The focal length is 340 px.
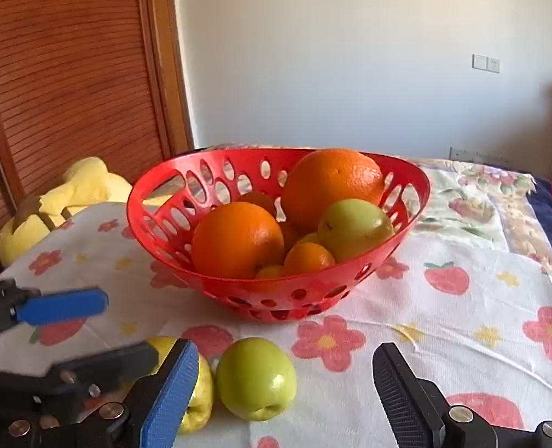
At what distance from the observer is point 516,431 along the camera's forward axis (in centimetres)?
5.9

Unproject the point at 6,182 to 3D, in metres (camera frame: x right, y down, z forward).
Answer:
(-0.718, -0.132, 0.682)

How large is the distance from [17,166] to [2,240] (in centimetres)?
27.5

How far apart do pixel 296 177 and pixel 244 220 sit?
6.4 centimetres

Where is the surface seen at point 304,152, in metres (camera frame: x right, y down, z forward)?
(0.032, -0.080, 0.369)

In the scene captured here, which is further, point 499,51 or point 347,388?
point 499,51

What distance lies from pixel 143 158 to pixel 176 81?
3.876 ft

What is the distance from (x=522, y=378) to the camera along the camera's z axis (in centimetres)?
18.3

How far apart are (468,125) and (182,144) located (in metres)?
1.901

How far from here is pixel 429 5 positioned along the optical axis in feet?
4.740

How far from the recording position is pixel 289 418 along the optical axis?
19.0 centimetres

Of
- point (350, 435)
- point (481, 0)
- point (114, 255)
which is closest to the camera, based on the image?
point (350, 435)

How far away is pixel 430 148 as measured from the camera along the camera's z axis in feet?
6.194

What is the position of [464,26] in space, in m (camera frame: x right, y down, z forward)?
(1.026, -1.140, 1.429)

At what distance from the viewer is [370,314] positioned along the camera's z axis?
0.868 feet

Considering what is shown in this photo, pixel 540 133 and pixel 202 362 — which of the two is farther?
pixel 540 133

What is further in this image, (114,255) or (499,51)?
(499,51)

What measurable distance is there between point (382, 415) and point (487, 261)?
0.217 metres

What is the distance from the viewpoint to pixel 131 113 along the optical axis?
1.119m

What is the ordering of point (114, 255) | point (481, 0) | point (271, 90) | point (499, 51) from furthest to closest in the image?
point (271, 90)
point (499, 51)
point (481, 0)
point (114, 255)

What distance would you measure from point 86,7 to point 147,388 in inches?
46.83

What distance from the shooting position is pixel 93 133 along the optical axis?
3.168 ft

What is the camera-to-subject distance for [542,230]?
0.798m
